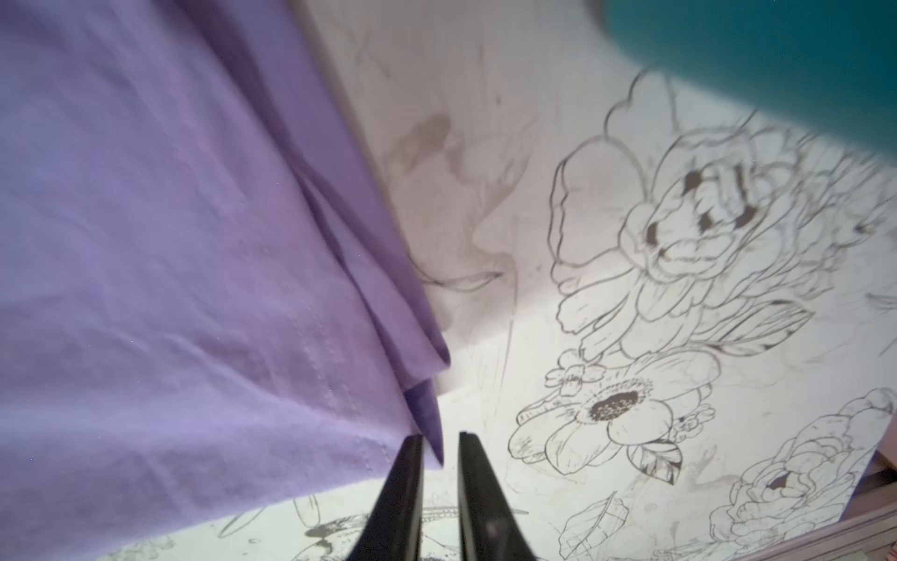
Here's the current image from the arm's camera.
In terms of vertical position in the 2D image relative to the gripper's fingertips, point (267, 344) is further up.
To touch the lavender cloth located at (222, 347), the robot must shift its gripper 6 centimeters to the left, 3 centimeters up and 1 centimeter forward.
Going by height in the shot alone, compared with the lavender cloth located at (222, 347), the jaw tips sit lower.
